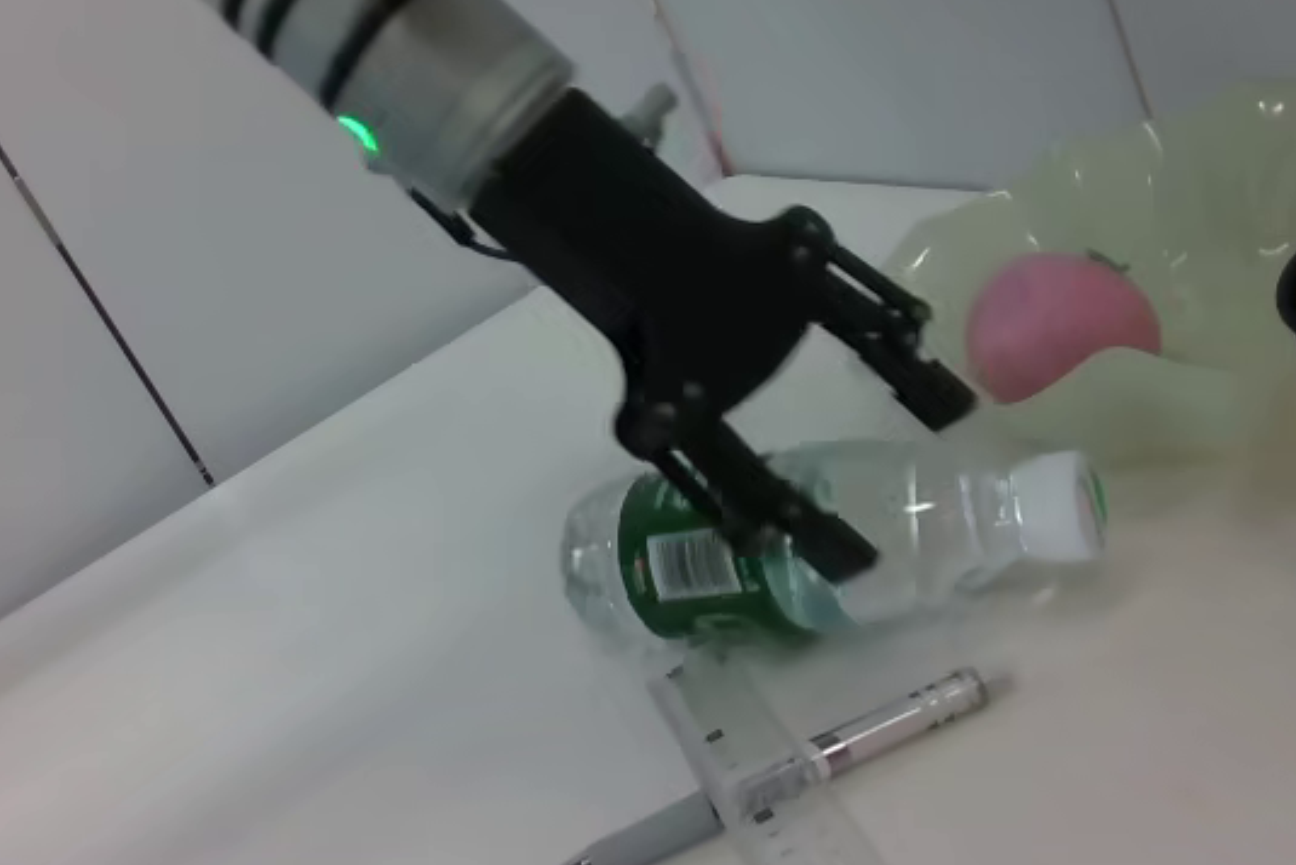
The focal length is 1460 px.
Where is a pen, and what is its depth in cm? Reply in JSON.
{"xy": [689, 822], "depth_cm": 42.5}
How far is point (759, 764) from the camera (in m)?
0.433
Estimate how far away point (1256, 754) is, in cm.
36.6
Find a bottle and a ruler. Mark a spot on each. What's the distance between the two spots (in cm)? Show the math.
Bottle: at (650, 573), depth ~ 48.0 cm
Ruler: at (805, 851), depth ~ 40.2 cm
Offset in the image plane ~ 7.3 cm
Depth offset = 48.0 - 40.2 = 7.8 cm
Straight-line distance = sqrt(offset in the image plane**2 + depth offset**2) = sqrt(7.3**2 + 7.8**2) = 10.7 cm
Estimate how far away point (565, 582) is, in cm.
54.5
